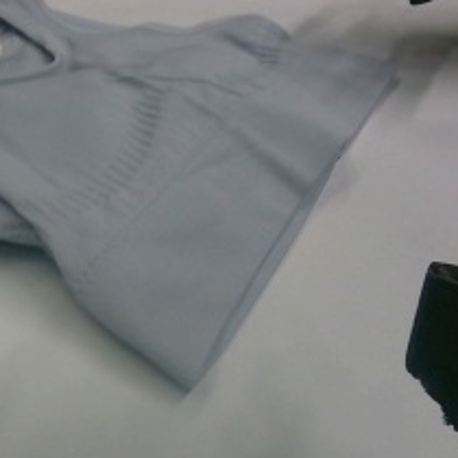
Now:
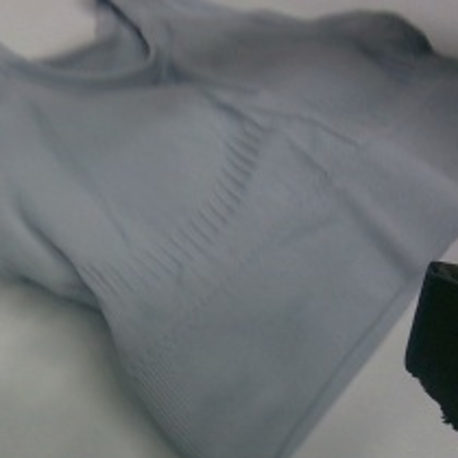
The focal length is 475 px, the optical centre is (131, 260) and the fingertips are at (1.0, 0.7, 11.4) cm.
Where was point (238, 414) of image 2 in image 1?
[177, 309]
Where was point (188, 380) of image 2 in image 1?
[128, 283]
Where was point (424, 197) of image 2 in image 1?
[303, 129]
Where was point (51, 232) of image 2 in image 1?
out of view
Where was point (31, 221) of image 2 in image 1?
out of view
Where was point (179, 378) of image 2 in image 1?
[120, 282]
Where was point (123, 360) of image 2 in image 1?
[67, 277]
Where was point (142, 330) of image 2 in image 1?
[81, 247]
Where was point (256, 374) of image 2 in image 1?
[187, 274]
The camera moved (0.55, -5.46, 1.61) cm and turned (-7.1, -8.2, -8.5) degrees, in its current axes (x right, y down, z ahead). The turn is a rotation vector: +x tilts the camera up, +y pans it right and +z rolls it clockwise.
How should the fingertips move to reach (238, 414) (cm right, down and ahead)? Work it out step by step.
In image 1: (177, 309)
Lens distortion: small
Without the rotation = (177, 309) rotated by (7.1, 8.2, 8.5) degrees = (243, 262)
Shift in y = 262 − 414 = -152 px
Pixels from centre = 262 − 260 = 2 px
Depth = (focal length × move down − pixels from centre × move ahead) / shift = (475 × (-5.46) − 2 × 1.61) / (-152) = (-2593.5 − 3.22) / (-152) = -2596.72 / (-152) = 17.1 cm
Right of the camera = (x − centre x) × depth / focal length = (238 − 131) × 17.1 / 475 = 3.9 cm
Down from the camera = (y − centre y) × depth / focal length = (414 − 260) × 17.1 / 475 = 5.5 cm
Offset = (right, down, depth) − fingertips = (3.9, 5.5, 17.1) − (1.0, 0.7, 11.4) = (2.9, 4.8, 5.7) cm
Would the fingertips close on that exact spot? no
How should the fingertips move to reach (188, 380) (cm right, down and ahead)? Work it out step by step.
In image 1: (128, 283)
Lens distortion: small
Without the rotation = (128, 283) rotated by (7.1, 8.2, 8.5) degrees = (197, 228)
Shift in y = 228 − 380 = -152 px
Pixels from centre = 228 − 260 = -32 px
Depth = (focal length × move down − pixels from centre × move ahead) / shift = (475 × (-5.46) − (-32) × 1.61) / (-152) = (-2593.5 − (-51.52)) / (-152) = -2541.98 / (-152) = 16.7 cm
Right of the camera = (x − centre x) × depth / focal length = (188 − 131) × 16.7 / 475 = 2.0 cm
Down from the camera = (y − centre y) × depth / focal length = (380 − 260) × 16.7 / 475 = 4.2 cm
Offset = (right, down, depth) − fingertips = (2.0, 4.2, 16.7) − (1.0, 0.7, 11.4) = (1.0, 3.5, 5.3) cm
Would the fingertips close on that exact spot? no
